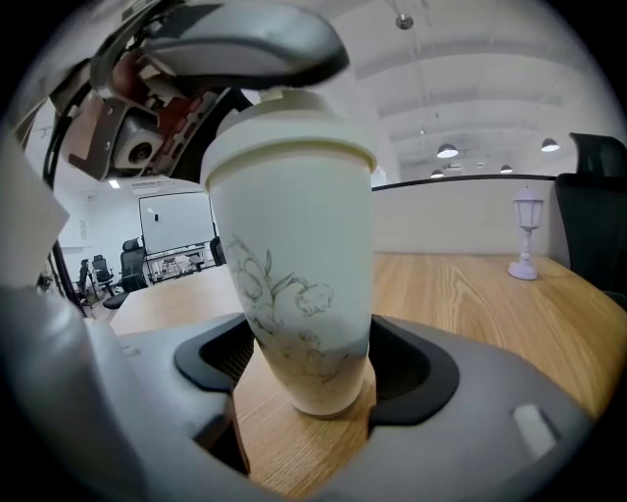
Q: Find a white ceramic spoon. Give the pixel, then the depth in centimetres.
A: No white ceramic spoon in view.
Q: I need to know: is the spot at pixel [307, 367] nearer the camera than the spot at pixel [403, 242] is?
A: Yes.
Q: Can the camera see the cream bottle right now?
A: Yes.
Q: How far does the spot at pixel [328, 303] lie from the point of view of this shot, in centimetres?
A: 6.2
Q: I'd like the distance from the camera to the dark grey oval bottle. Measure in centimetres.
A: No dark grey oval bottle in this image.
